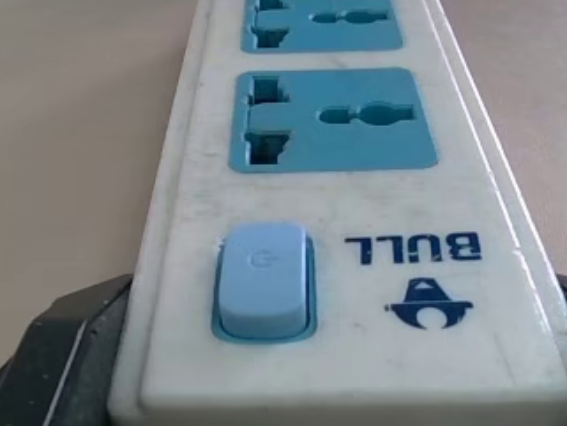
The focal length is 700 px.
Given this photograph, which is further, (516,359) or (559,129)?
(559,129)

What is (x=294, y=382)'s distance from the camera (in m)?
0.077

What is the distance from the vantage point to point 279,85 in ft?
0.425

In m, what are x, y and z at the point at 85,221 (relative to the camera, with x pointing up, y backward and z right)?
(-0.002, -0.155, -0.044)

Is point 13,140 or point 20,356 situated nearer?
point 20,356

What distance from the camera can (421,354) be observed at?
8.0 cm

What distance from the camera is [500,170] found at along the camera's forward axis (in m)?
0.107

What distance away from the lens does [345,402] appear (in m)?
0.076

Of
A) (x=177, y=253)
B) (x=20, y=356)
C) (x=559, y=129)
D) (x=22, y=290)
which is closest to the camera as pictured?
(x=20, y=356)

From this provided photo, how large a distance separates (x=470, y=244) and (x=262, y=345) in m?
0.032

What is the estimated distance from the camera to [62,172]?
6.69 inches

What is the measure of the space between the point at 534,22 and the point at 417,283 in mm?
169

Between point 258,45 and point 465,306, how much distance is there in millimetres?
85

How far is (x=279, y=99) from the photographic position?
0.426ft

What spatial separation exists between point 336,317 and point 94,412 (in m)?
0.030

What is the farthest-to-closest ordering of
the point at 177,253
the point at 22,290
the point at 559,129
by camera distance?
the point at 559,129 > the point at 22,290 > the point at 177,253

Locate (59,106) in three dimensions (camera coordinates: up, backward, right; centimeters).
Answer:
(3.0, -19.5, -6.3)

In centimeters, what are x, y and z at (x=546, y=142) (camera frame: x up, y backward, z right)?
(1.7, -17.5, 6.5)

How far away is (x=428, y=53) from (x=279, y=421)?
0.088m

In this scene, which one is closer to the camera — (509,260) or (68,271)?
(509,260)

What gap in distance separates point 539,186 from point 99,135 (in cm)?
11.0

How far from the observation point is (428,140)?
0.371 ft

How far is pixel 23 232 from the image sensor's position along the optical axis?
151mm
